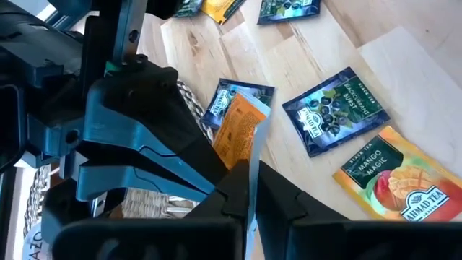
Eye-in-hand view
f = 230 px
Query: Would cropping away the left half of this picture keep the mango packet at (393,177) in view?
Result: yes
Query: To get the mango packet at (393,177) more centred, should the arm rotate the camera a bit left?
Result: no
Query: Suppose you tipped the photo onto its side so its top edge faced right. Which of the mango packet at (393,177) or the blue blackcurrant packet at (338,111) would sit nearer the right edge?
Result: the blue blackcurrant packet
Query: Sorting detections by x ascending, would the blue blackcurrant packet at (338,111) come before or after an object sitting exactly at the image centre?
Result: after
